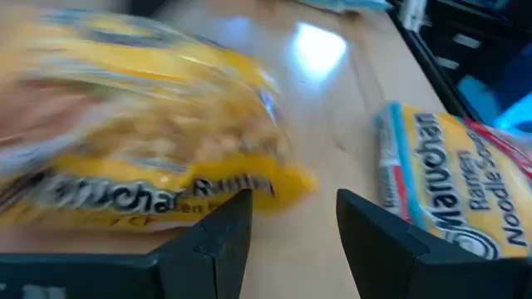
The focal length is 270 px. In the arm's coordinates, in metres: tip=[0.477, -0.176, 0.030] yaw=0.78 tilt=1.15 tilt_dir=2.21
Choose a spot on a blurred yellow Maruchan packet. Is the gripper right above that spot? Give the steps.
Blurred yellow Maruchan packet: at (132, 132)
Going straight down, the gripper lands at: (273, 230)
Gap right in the image ≈ -0.067 m
Gap up in the image ≈ 0.016 m
Image right, in the arm's axes = (cos(yaw), sin(yaw)) = (cos(0.78), sin(0.78)) = (0.711, 0.703)
Image up, in the arm's axes = (-sin(yaw), cos(yaw)) = (-0.703, 0.711)
Move = gap right × image right + gap up × image up = -0.067 × (0.711, 0.703) + 0.016 × (-0.703, 0.711) = (-0.059, -0.036) m
New position = tip + move = (0.477, -0.176) + (-0.059, -0.036) = (0.418, -0.212) m
Length of the move = √((-0.059)² + (-0.036)²) = 0.069 m
Lined up (within 0.02 m)? 0.069 ≥ 0.02, so no
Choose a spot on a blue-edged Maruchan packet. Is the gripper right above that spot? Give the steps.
Blue-edged Maruchan packet: at (450, 187)
Going straight down, the gripper lands at: (273, 230)
Gap right in the image ≈ 0.088 m
Gap up in the image ≈ 0.022 m
Image right, in the arm's axes = (cos(yaw), sin(yaw)) = (cos(0.78), sin(0.78)) = (0.711, 0.703)
Image up, in the arm's axes = (-sin(yaw), cos(yaw)) = (-0.703, 0.711)
Move = gap right × image right + gap up × image up = 0.088 × (0.711, 0.703) + 0.022 × (-0.703, 0.711) = (0.047, 0.078) m
New position = tip + move = (0.477, -0.176) + (0.047, 0.078) = (0.524, -0.098) m
Length of the move = √(0.047² + 0.078²) = 0.091 m
Lined up (within 0.02 m)? 0.091 ≥ 0.02, so no
